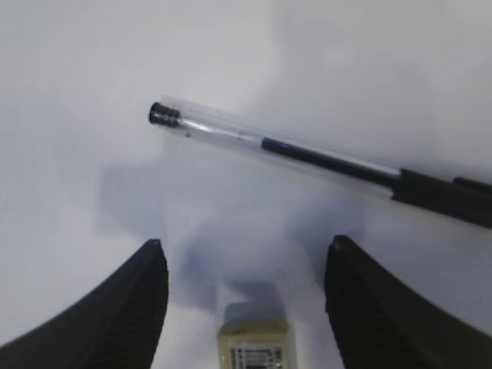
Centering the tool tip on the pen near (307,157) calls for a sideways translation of 2 cm right.
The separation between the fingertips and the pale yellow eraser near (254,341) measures 3 cm.
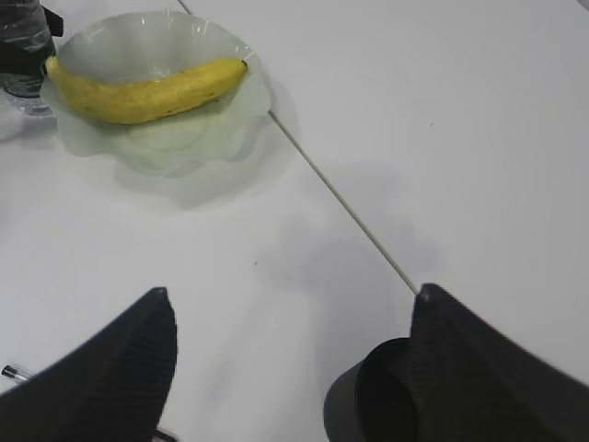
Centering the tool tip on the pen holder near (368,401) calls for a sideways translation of 7 cm right.
